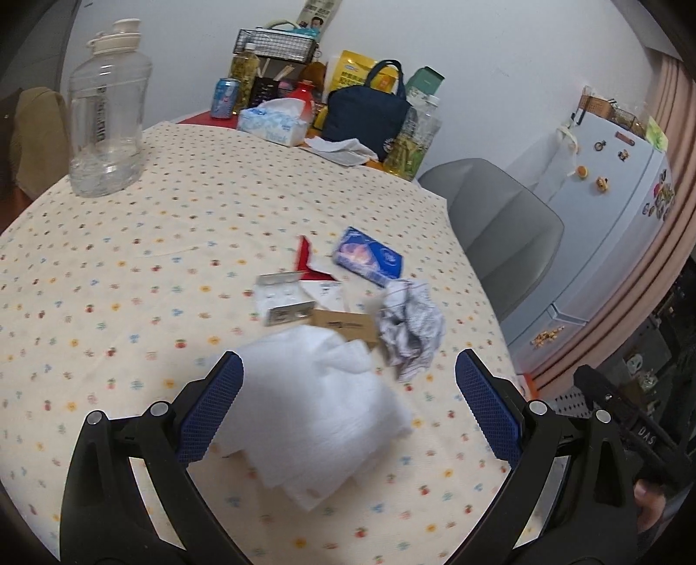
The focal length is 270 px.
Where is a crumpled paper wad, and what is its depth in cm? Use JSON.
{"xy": [411, 324], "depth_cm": 19.9}
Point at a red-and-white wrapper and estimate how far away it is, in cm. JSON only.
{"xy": [316, 272], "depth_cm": 24.3}
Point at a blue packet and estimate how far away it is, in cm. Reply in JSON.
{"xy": [368, 257], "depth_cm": 27.9}
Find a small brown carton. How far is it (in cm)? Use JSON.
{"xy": [346, 324], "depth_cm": 18.7}
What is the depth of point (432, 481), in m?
0.14
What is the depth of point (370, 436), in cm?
14.5
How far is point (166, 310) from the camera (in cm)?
16.9
